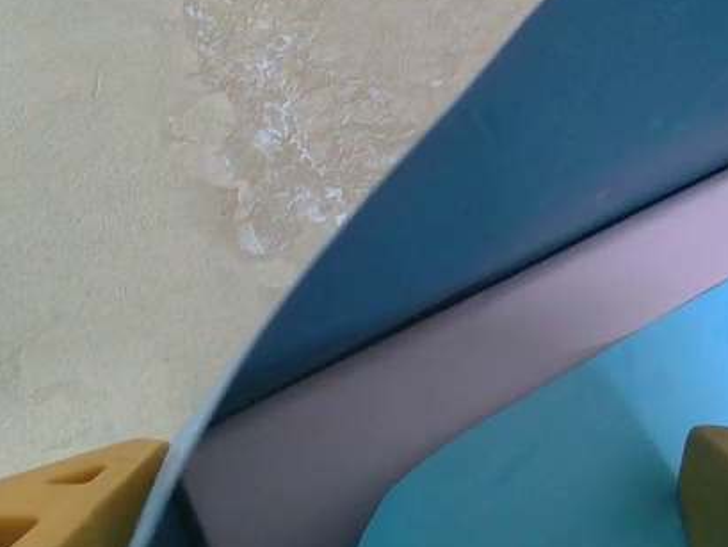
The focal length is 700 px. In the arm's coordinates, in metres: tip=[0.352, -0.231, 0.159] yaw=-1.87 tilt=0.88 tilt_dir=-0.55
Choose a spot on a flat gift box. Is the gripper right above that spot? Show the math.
Flat gift box: pixel (568, 303)
Where the gripper would land: (424, 464)
Gap right in the image ≈ 0.020 m
Gap up in the image ≈ 0.022 m
Image right, in the arm's axes = (cos(yaw), sin(yaw)) = (cos(-1.87), sin(-1.87)) = (-0.295, -0.956)
Image up, in the arm's axes = (-sin(yaw), cos(yaw)) = (0.956, -0.295)
Move = gap right × image right + gap up × image up = 0.020 × (-0.295, -0.956) + 0.022 × (0.956, -0.295) = (0.015, -0.026) m
New position = tip + move = (0.352, -0.231) + (0.015, -0.026) = (0.367, -0.257) m
Distance to move = √(0.015² + (-0.026)²) = 0.030 m
Lined up (within 0.02 m)? 0.030 ≥ 0.02, so no
